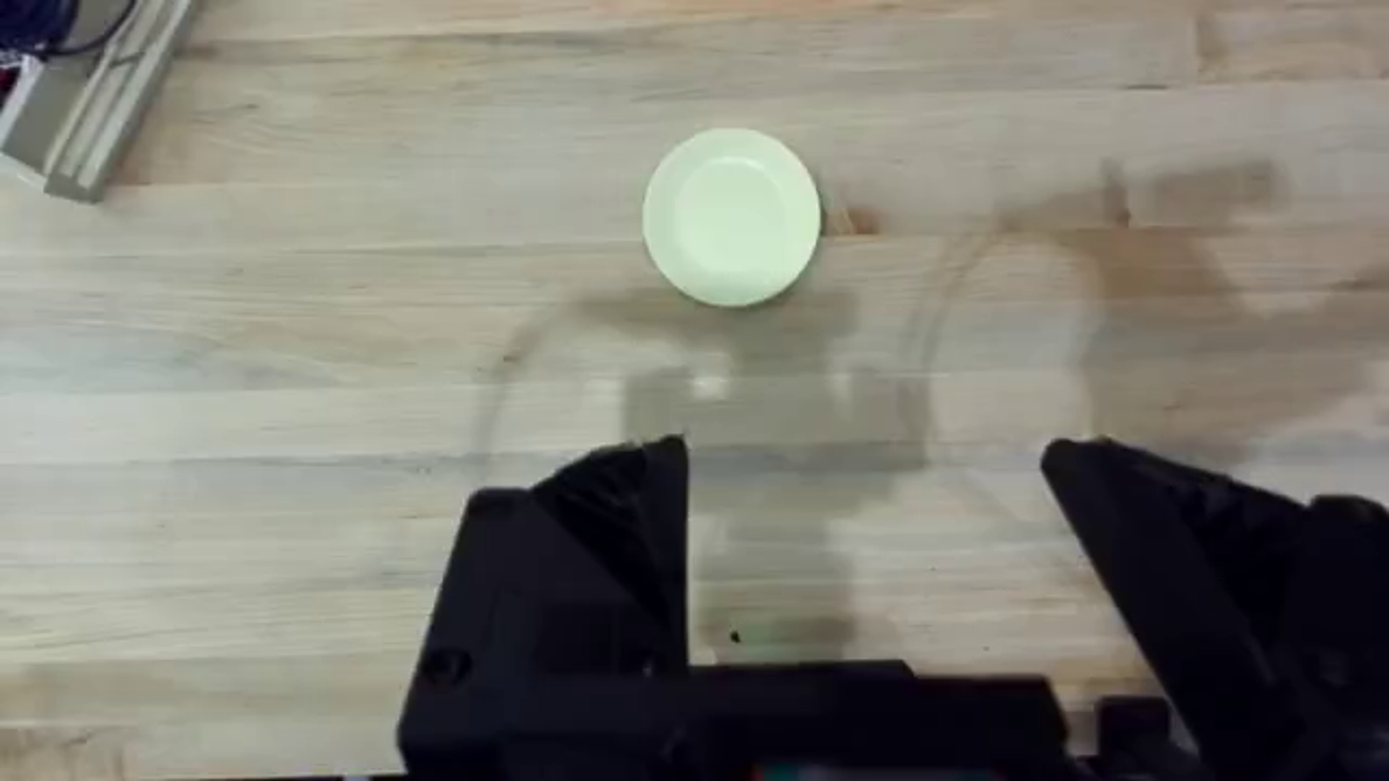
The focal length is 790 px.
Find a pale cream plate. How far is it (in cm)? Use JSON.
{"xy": [730, 213], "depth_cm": 52.0}
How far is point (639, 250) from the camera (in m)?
0.526
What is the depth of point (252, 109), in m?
0.523
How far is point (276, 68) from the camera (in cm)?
52.1
